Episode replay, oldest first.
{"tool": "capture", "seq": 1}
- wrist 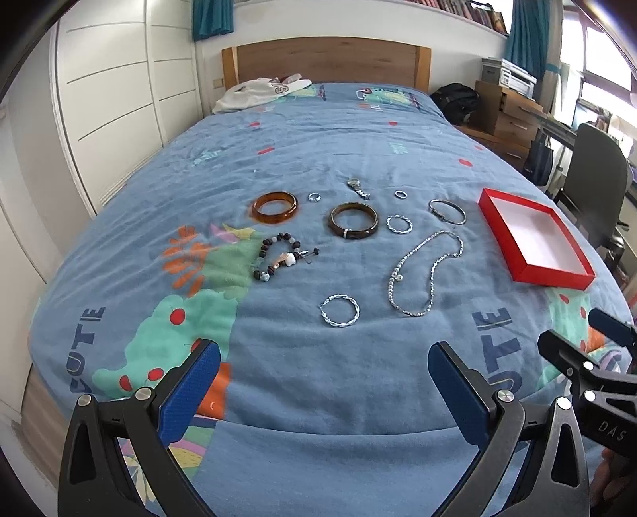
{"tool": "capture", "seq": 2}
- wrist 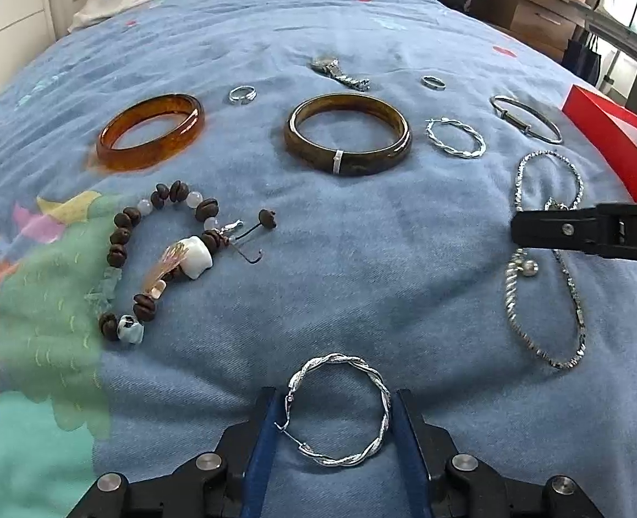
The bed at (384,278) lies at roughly 0.13m from the camera.
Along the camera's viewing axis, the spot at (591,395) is 0.10m out.
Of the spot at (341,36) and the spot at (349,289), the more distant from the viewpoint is the spot at (341,36).
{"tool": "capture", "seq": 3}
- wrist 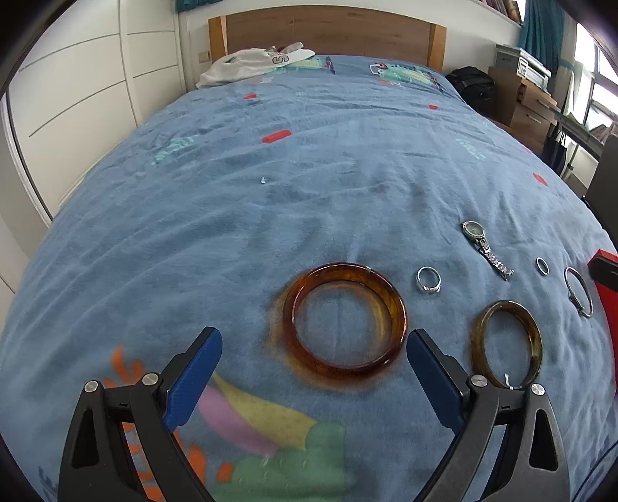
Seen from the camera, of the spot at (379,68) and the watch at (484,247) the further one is the spot at (379,68).
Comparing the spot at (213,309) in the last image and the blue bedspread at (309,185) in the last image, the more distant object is the blue bedspread at (309,185) in the last image.
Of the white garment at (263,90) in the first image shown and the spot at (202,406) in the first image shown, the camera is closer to the spot at (202,406) in the first image shown.
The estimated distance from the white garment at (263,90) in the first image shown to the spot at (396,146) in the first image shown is 1.08m.
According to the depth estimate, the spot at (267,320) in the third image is 0.14m from the camera.
